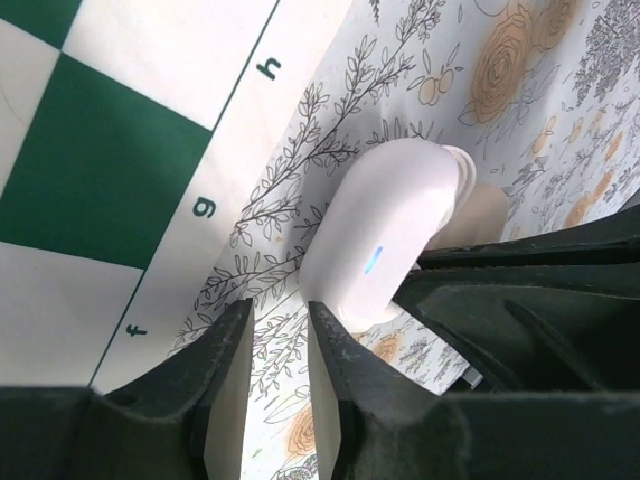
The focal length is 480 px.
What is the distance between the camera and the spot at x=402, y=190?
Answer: around 0.13 meters
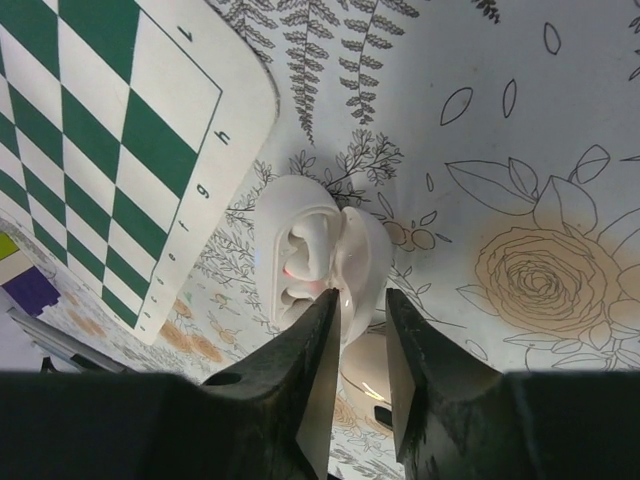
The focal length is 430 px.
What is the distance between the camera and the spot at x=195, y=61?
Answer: around 0.15 meters
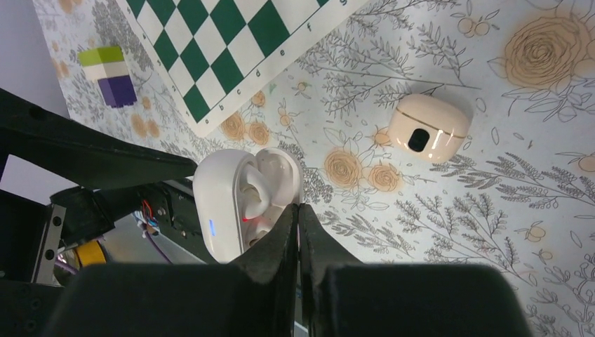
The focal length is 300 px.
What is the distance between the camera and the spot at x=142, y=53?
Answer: around 0.40 meters
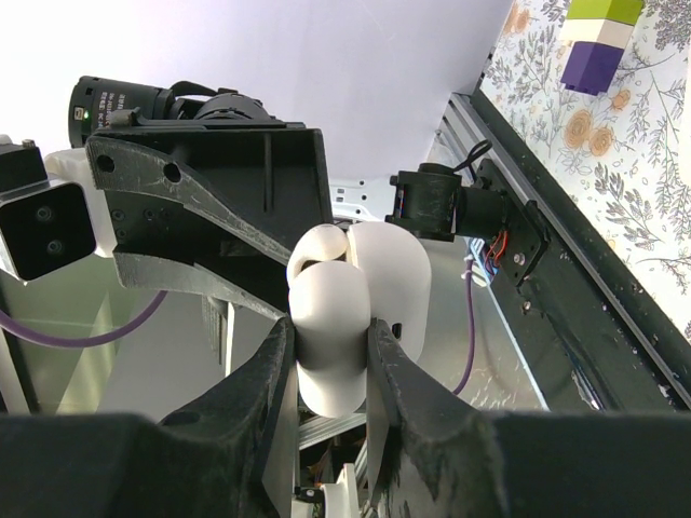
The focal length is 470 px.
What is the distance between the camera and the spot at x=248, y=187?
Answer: around 0.20 meters
